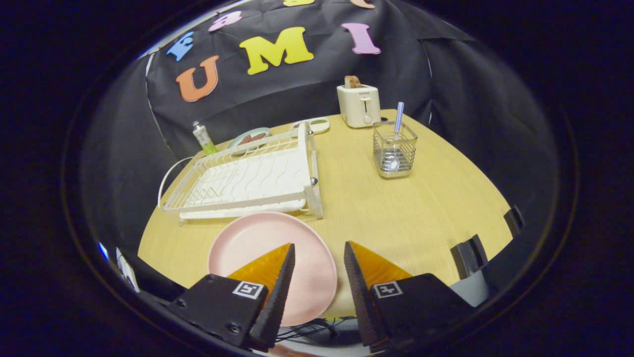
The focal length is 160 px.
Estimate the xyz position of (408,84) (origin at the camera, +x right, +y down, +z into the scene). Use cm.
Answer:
(52.2, -67.4, 65.9)

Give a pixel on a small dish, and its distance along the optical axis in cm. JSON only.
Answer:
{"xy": [249, 137], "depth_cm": 65.6}

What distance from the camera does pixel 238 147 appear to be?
1.397 ft

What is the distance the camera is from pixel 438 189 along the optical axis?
27.3 cm

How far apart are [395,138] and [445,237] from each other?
0.250m

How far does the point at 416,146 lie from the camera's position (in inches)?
16.43

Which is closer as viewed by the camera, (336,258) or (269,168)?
(336,258)

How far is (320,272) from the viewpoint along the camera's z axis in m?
0.181

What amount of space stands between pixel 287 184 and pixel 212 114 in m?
0.799

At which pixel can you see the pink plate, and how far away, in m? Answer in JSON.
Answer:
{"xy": [267, 238], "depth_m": 0.243}

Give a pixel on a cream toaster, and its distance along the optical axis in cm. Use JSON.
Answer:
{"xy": [358, 105], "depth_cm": 46.6}

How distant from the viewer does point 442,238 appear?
0.186 metres

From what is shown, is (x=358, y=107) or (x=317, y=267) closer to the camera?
(x=317, y=267)

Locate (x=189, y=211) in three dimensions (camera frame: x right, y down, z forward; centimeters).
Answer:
(-27.7, 6.9, 24.4)

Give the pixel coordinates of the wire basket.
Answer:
(395,151)

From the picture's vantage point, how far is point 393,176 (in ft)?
1.037

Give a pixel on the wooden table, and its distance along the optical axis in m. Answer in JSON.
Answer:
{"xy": [420, 208], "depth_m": 0.246}

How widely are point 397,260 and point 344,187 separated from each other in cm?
19.6

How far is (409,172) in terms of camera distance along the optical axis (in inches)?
12.16

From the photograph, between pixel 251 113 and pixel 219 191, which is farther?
pixel 251 113

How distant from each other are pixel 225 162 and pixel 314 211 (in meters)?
0.446

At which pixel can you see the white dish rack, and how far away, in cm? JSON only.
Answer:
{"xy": [247, 181], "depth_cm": 38.4}

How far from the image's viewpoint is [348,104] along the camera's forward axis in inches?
19.20
